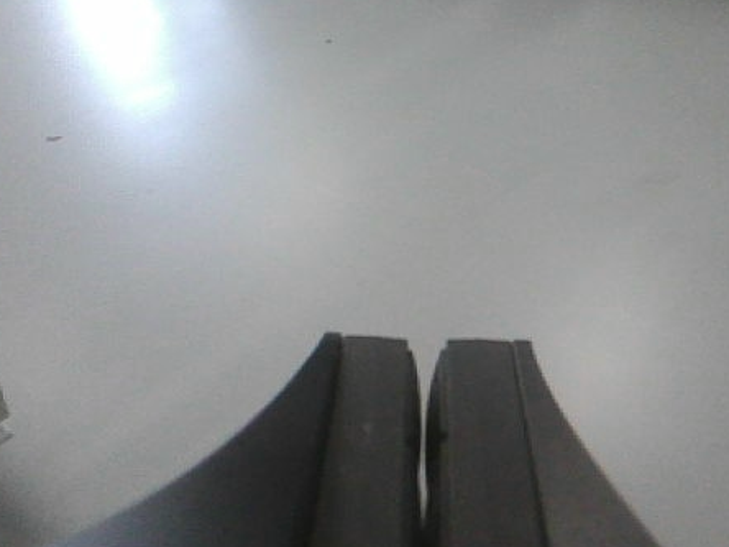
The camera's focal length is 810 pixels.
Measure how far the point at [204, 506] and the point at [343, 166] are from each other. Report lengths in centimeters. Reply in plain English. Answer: Measured in 3D, the distance from the point at [204, 506] to the point at [343, 166] is 166.3 cm.
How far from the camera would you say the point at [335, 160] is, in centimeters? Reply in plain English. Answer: Measured from the camera, the point at [335, 160] is 175.0 cm away.
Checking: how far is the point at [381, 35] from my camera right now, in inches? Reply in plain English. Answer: The point at [381, 35] sits 87.1 in from the camera.
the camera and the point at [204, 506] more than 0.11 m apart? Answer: no
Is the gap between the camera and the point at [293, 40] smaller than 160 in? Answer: yes
